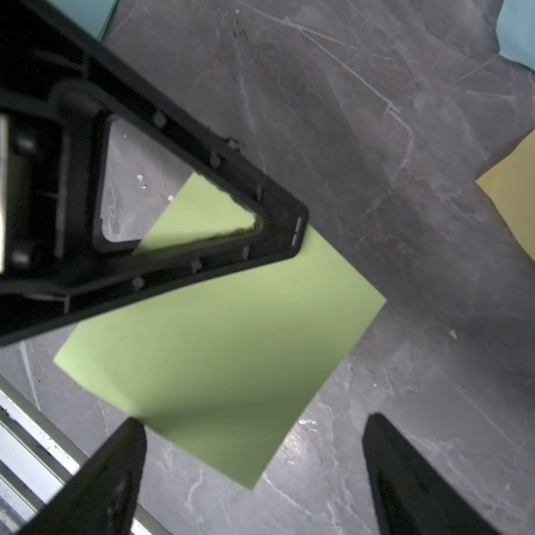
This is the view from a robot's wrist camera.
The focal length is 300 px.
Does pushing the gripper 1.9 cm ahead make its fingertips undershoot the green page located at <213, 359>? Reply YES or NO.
NO

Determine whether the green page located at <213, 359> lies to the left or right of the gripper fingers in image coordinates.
Left

